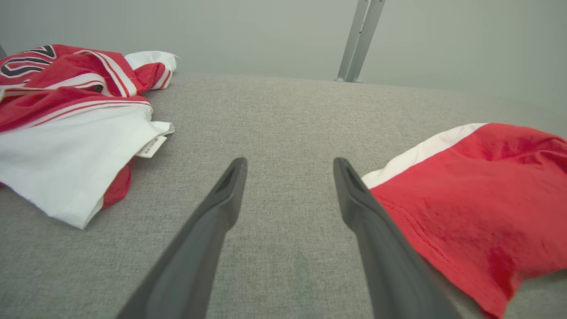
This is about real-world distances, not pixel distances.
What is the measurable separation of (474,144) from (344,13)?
0.519m

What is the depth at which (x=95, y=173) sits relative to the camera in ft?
0.508

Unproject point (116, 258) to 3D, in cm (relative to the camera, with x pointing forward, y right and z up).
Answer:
(13.9, -11.0, -7.1)

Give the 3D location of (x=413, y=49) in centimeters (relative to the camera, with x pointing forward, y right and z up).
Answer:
(67.7, 41.6, 32.8)

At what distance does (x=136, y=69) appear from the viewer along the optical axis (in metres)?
0.278

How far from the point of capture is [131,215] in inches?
6.28

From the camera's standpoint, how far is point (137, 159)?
0.197 meters

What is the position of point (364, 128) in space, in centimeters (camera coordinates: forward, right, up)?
(26.9, 10.2, 3.0)

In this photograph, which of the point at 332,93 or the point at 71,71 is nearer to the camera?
the point at 71,71

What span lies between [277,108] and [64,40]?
0.677 metres

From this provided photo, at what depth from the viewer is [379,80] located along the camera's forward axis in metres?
0.742

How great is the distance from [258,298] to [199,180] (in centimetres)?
10.3

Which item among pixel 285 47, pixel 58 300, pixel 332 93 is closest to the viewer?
pixel 58 300

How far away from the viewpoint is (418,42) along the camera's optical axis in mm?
661

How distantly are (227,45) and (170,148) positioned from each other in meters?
0.505

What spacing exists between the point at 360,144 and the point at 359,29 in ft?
1.751

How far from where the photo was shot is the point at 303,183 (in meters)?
0.196

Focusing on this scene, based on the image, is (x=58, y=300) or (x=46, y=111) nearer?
(x=58, y=300)

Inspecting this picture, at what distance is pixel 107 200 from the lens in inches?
6.21

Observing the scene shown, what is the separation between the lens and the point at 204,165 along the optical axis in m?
0.199

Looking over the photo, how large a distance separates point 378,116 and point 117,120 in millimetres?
296

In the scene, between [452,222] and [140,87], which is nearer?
[452,222]

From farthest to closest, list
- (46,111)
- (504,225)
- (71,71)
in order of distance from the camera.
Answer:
(71,71), (46,111), (504,225)
